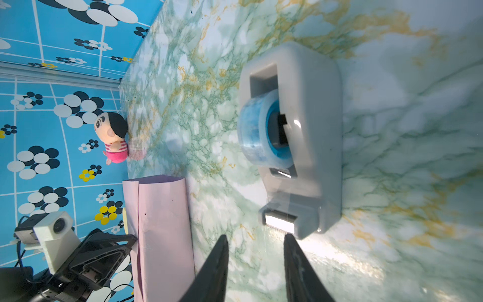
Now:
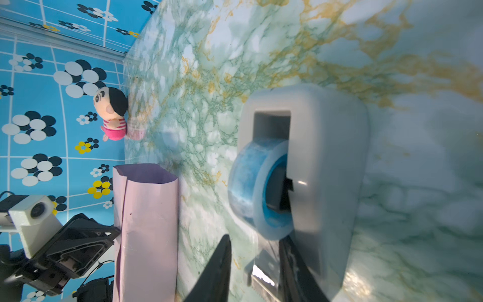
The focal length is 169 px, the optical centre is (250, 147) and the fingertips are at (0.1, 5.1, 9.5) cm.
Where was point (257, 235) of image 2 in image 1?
[267, 184]
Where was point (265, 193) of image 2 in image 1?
[268, 135]
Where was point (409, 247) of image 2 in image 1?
[384, 159]
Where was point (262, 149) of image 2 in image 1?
[258, 100]
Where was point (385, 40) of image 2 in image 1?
[341, 9]
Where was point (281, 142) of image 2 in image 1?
[272, 90]
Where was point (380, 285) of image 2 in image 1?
[370, 200]
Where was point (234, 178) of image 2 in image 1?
[242, 134]
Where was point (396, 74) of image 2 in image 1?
[352, 31]
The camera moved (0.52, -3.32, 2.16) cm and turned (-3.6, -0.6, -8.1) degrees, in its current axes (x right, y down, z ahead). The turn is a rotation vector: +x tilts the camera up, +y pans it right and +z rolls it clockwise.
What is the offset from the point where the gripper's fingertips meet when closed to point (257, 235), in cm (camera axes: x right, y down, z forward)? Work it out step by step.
Same point in image 1: (267, 184)
Lens distortion: small
With the camera's turn undone = (267, 184) rotated by (3.6, 0.6, 8.1) degrees = (264, 175)
Shift in y = 175 - 235 = -60 px
Pixels from centre = 175 - 147 = 28 px
Depth = (focal length * move down - pixels from centre * move ahead) / shift = (169 * (-3.32) - 28 * 2.16) / (-60) = (-561.08 - 60.48) / (-60) = -621.56 / (-60) = 10.4 cm
Right of the camera ~ 0.4 cm
Down from the camera ~ 5.0 cm
From the fingertips = (right, down, depth) - fingertips = (0.4, 5.0, 10.4) - (0.1, 5.1, 9.5) = (0.3, -0.1, 0.9) cm
Between the fingers? maybe
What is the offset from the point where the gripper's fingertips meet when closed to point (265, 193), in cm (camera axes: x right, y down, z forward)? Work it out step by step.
Same point in image 1: (268, 135)
Lens distortion: small
With the camera's turn undone = (268, 135) rotated by (3.6, 0.6, 8.1) degrees = (272, 127)
Shift in y = 127 - 193 = -66 px
Pixels from centre = 127 - 147 = -20 px
Depth = (focal length * move down - pixels from centre * move ahead) / shift = (169 * (-3.32) - (-20) * 2.16) / (-66) = (-561.08 - (-43.2)) / (-66) = -517.88 / (-66) = 7.8 cm
Right of the camera = (x - centre x) * depth / focal length = (265 - 250) * 7.8 / 169 = 0.7 cm
Down from the camera = (y - centre y) * depth / focal length = (193 - 147) * 7.8 / 169 = 2.1 cm
From the fingertips = (right, down, depth) - fingertips = (0.7, 2.1, 7.8) - (0.1, 5.1, 9.5) = (0.6, -3.0, -1.7) cm
Between the fingers? no
